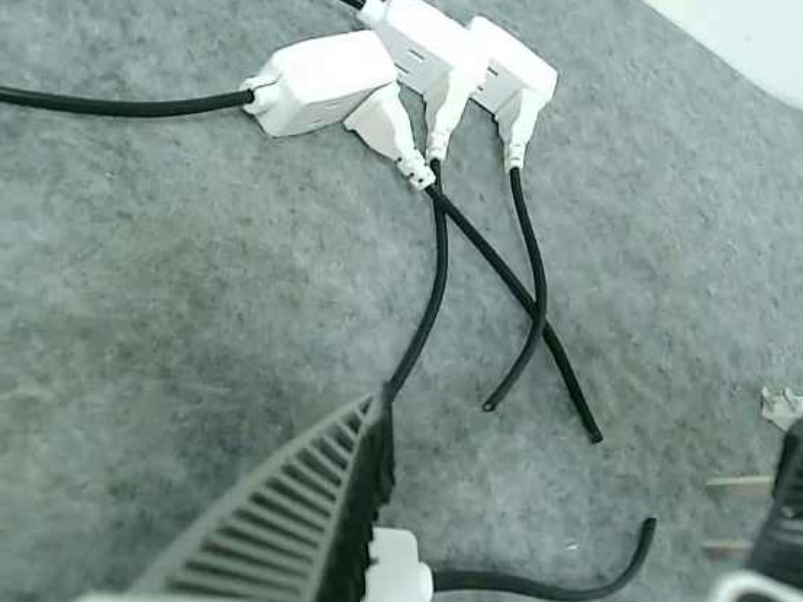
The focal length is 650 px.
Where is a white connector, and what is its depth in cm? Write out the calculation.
Position in the image: (313, 81)
Opposite edges: (304, 42), (331, 123)
Span in the image = √((331 - 304)² + (123 - 42)²) = 85 px
Actual span ≈ 3.0 cm
Distance = focal length · actual span / span in the image = 650 · 3.0 / 85 = 22.9 cm
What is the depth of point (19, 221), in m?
0.164
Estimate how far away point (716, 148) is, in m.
0.490
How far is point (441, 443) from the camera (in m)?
0.221
